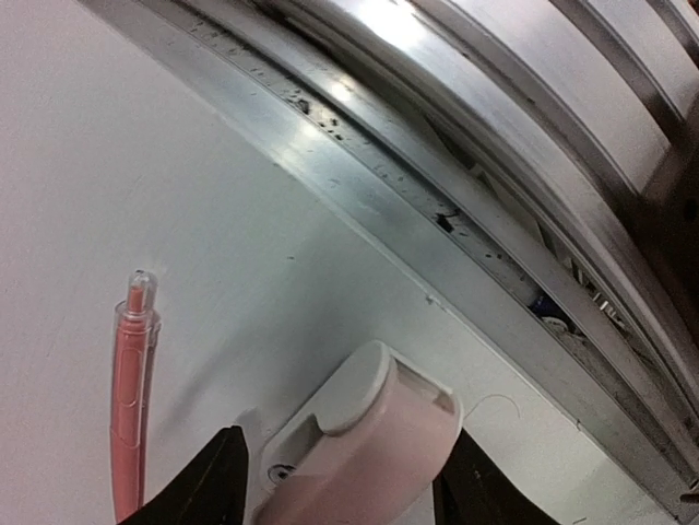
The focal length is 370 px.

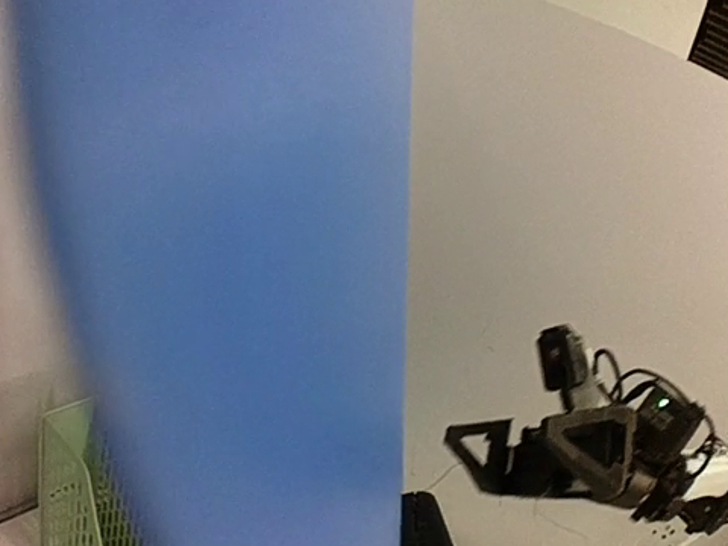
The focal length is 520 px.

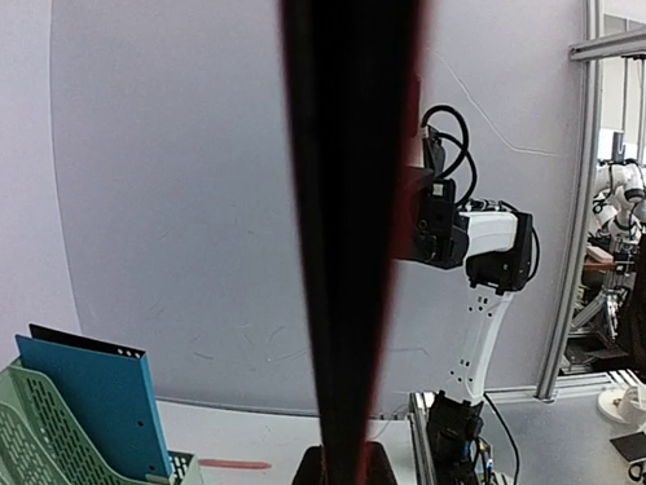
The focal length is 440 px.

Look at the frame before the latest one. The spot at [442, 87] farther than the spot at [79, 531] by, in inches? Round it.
15
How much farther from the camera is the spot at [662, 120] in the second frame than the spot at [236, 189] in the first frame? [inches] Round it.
24
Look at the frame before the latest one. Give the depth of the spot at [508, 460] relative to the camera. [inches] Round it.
16
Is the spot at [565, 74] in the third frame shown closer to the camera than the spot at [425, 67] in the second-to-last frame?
yes
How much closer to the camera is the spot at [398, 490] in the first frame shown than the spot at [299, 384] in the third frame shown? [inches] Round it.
33
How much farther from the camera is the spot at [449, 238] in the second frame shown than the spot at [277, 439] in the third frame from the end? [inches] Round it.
30
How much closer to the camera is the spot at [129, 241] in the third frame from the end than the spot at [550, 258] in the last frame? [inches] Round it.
27
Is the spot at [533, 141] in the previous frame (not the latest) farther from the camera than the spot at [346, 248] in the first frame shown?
yes
